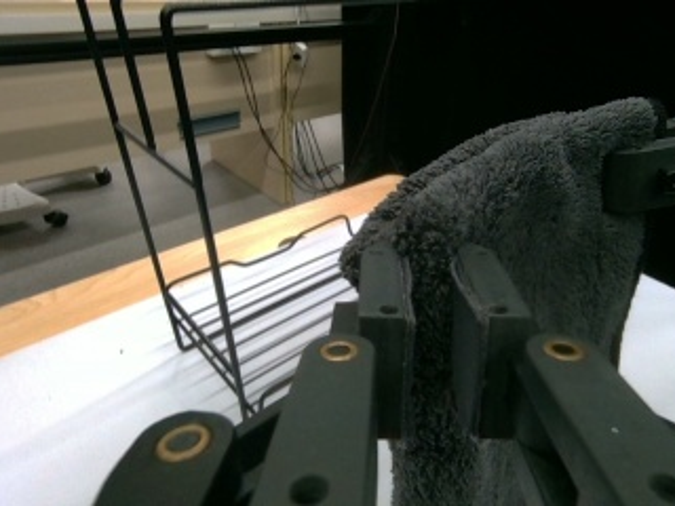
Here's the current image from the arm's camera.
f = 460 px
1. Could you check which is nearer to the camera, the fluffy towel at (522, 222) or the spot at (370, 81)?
the fluffy towel at (522, 222)
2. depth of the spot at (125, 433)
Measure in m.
0.326 m
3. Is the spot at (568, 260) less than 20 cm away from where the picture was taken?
yes
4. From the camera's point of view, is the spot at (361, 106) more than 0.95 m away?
yes
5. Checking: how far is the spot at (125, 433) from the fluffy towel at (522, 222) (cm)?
30.8 cm
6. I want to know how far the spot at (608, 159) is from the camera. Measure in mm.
154 mm
